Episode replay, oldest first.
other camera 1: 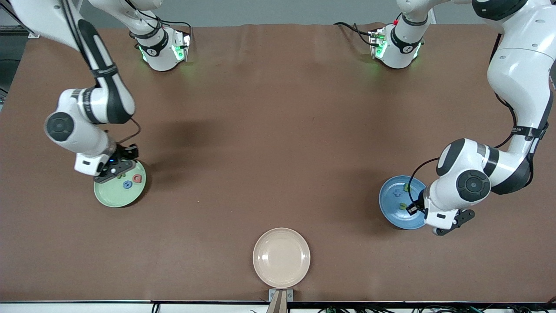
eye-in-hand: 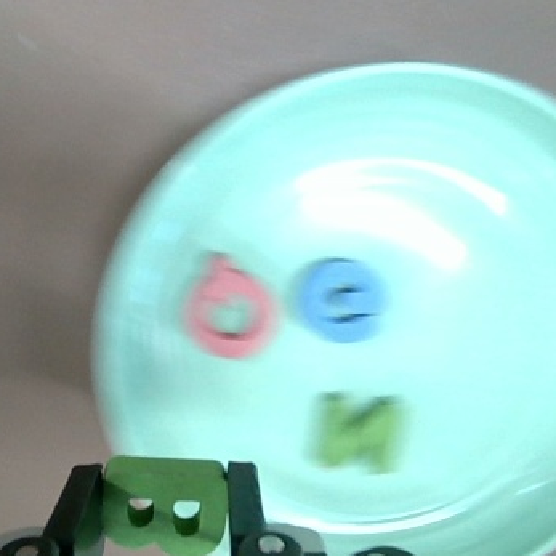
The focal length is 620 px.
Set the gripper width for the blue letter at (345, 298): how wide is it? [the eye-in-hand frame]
3.2 cm
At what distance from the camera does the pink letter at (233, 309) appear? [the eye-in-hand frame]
22.7 cm
